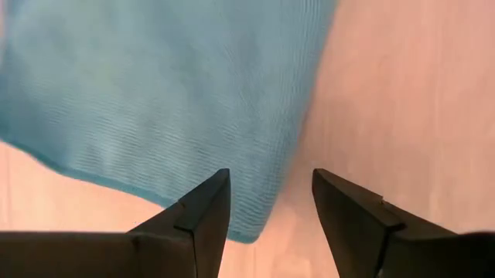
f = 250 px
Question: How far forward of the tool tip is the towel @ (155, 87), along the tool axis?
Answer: about 50 millimeters

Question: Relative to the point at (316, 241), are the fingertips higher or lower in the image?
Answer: higher

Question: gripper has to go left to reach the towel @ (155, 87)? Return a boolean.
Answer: true

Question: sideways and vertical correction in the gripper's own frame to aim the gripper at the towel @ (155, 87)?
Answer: left by 65 millimeters, up by 35 millimeters

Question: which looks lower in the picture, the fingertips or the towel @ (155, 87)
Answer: the fingertips

